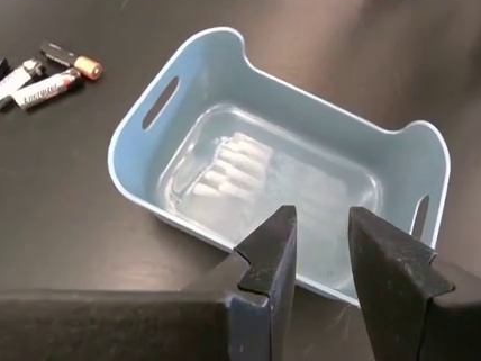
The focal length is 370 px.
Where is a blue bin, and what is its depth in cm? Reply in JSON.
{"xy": [246, 147], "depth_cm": 31.2}
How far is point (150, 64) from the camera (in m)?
0.333
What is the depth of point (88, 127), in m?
0.295
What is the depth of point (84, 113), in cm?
29.9
